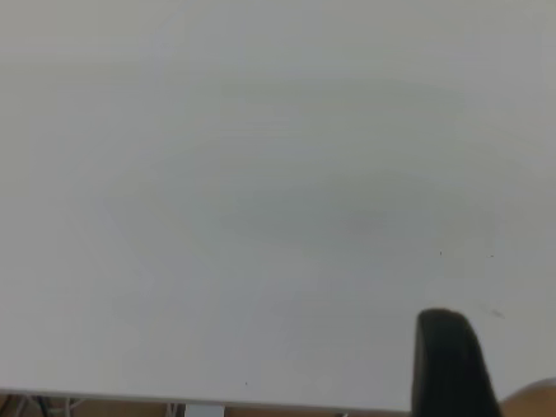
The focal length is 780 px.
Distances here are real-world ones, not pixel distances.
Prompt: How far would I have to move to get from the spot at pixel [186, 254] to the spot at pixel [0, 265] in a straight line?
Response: around 10.7 centimeters

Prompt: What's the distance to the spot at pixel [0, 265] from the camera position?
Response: around 46.1 centimeters

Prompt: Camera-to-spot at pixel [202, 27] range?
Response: around 52.1 centimeters

